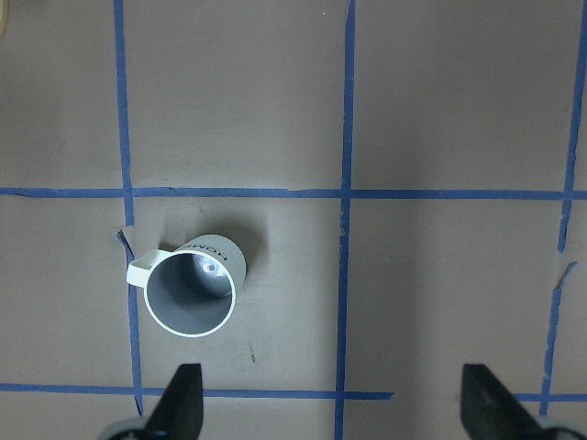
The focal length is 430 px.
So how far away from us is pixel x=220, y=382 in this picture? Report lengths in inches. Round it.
Approximately 20 in.
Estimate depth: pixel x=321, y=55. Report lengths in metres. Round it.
I'd estimate 0.44 m.
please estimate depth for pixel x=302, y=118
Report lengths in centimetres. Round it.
About 45 cm from the camera.
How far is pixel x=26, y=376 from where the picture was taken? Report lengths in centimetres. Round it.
About 52 cm.
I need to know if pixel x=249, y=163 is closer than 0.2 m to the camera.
No
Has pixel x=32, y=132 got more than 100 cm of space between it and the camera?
No
